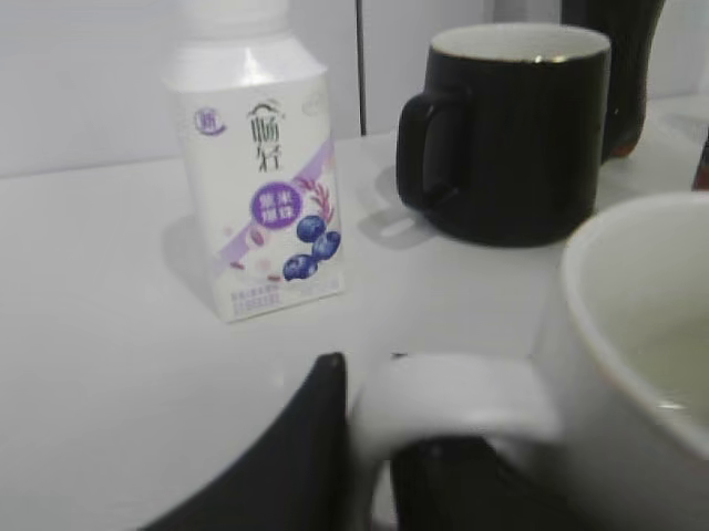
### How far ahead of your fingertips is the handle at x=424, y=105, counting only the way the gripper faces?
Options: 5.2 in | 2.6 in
5.2 in

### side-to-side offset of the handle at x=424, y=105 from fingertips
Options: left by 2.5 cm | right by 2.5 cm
right by 2.5 cm

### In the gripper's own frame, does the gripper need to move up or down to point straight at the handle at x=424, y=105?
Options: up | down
up

